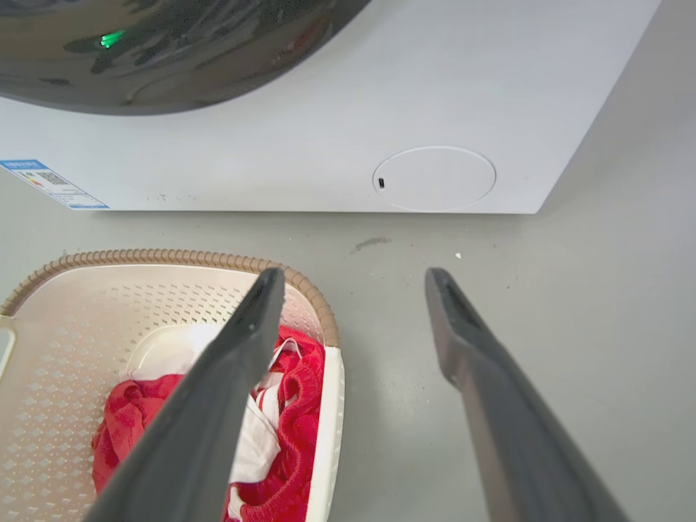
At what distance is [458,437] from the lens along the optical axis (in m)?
0.367

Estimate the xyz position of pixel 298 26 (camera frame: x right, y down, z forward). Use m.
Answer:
(-0.028, -0.129, 0.194)

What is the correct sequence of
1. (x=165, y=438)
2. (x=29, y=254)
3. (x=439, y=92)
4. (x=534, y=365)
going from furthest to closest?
1. (x=29, y=254)
2. (x=534, y=365)
3. (x=439, y=92)
4. (x=165, y=438)

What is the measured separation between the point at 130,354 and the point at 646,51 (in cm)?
82.8

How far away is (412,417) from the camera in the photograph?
38.2 cm

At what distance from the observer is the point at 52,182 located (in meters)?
0.464

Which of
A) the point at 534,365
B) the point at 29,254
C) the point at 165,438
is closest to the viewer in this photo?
the point at 165,438

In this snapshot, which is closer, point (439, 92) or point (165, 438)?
point (165, 438)

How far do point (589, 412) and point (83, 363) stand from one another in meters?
0.530

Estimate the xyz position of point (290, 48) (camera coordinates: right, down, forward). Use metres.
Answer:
(-0.034, -0.124, 0.208)

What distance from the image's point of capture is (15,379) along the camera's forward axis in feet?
1.067

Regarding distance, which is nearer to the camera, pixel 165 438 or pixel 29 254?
pixel 165 438

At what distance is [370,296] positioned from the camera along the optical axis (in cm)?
44.7

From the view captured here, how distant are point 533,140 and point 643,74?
37.4cm

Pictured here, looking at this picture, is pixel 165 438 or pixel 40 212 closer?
pixel 165 438

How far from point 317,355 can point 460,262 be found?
21.7 cm

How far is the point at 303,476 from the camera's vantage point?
29.4 centimetres

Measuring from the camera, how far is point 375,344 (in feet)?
1.377

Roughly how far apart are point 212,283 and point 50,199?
48.6 centimetres

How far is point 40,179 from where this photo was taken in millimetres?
460

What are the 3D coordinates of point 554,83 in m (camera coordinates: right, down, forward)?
(0.145, -0.125, 0.249)

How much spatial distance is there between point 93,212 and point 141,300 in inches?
12.02

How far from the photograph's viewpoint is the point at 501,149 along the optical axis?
1.054 ft
